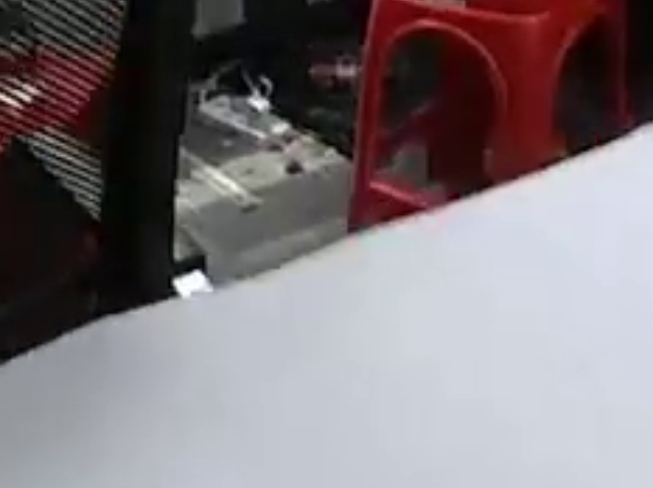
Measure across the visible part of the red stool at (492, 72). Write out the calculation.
Physical span ≈ 37.6 cm
Endpoints: (360, 72), (626, 72)
Span in the image = 626 - 360 = 266 px
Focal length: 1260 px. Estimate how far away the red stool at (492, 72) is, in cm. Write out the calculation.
Distance from the camera = focal length × physical span / span in the image = 1260 × 37.6 / 266 = 178.1 cm
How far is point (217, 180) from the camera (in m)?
2.07
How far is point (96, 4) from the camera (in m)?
0.53
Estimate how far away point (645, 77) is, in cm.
196.6
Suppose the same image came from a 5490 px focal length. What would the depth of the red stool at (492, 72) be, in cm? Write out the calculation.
Distance from the camera = focal length × physical span / span in the image = 5490 × 37.6 / 266 = 776.0 cm
